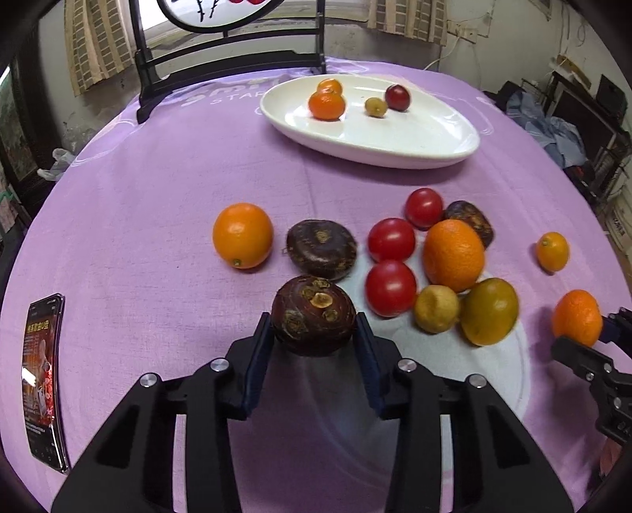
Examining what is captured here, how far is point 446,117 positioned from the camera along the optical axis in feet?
0.825

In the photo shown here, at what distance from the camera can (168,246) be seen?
0.510 ft

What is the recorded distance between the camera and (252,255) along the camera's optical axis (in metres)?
0.133

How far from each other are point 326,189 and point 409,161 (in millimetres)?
71

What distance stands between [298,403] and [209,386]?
5.7 cm

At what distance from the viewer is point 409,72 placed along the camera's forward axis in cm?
40.0

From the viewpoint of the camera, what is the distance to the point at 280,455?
91mm

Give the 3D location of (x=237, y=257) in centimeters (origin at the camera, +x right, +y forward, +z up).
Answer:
(-4.1, 13.1, 0.2)

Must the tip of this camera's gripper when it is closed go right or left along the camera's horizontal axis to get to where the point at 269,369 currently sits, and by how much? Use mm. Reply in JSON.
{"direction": "left", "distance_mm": 22}

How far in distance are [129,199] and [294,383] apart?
221mm

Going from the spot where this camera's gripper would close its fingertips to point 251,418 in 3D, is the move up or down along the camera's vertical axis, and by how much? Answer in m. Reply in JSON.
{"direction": "down", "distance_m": 0.045}

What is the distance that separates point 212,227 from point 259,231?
0.054 meters

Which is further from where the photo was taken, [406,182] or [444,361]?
[406,182]

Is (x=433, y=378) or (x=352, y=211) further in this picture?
(x=352, y=211)

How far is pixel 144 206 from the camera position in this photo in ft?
0.586

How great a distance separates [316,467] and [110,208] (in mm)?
272

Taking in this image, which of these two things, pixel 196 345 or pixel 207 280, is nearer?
pixel 196 345

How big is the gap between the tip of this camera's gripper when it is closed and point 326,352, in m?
0.026

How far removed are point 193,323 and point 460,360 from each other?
0.158 meters

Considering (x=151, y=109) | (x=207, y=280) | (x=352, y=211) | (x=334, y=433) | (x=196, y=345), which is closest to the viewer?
(x=334, y=433)

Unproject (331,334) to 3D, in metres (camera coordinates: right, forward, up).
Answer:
(0.009, 0.104, -0.033)

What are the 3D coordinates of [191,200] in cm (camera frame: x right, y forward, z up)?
(-10.0, 18.0, 5.0)

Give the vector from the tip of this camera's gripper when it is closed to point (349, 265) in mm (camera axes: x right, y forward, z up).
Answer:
(21, 5, 32)

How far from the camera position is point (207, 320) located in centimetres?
12.9

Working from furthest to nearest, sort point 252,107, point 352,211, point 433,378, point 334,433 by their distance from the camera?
point 252,107, point 352,211, point 334,433, point 433,378

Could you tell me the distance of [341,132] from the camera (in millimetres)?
230

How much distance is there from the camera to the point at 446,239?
0.390 ft
